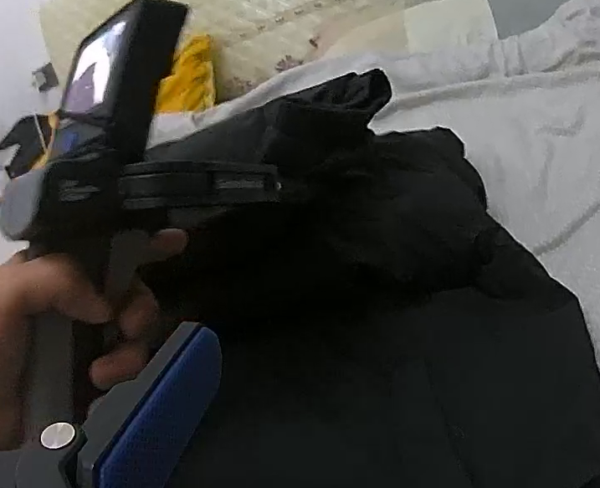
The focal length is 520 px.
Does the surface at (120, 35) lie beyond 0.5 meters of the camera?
no
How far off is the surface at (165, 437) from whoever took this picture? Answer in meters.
I'd estimate 0.10 meters.
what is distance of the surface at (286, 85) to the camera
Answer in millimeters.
The surface at (286, 85) sits about 867 millimeters away.
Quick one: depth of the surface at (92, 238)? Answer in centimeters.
I'd say 20 centimeters.
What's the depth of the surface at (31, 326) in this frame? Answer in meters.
About 0.20 meters.
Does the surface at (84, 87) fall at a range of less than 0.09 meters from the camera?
no
